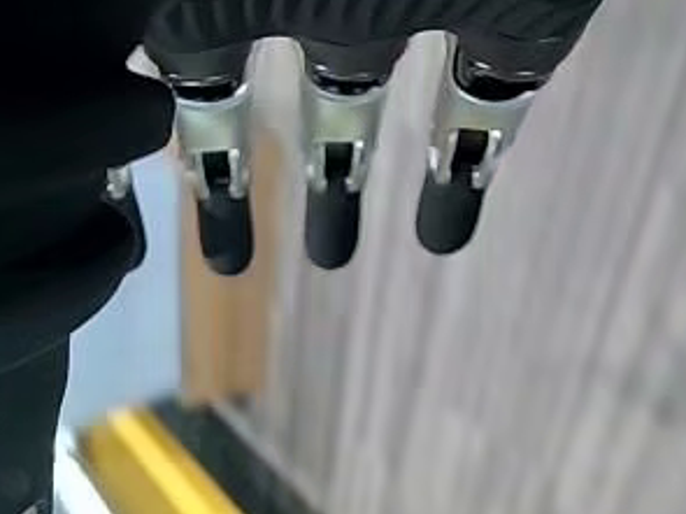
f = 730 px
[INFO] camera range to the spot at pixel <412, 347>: 36.5 inches.
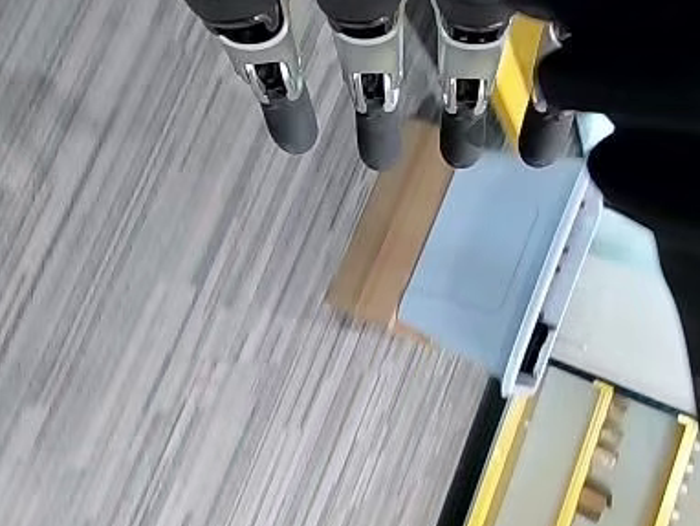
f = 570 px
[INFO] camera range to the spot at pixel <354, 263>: 45.0 inches.
